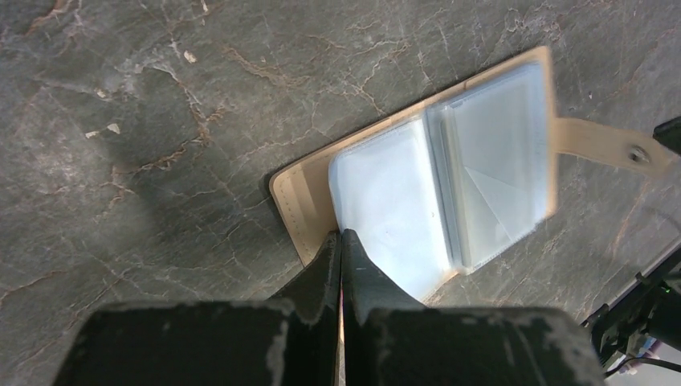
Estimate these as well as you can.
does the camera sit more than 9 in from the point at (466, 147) No.
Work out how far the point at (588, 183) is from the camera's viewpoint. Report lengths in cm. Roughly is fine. I'd say 25 cm.
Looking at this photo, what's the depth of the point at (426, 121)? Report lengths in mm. The depth is 157 mm.
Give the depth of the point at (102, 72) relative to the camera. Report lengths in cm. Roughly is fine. It's about 10 cm away.
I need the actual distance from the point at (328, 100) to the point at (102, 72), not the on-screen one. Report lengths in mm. About 72 mm.
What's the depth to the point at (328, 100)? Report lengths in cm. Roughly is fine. Close to 13 cm.
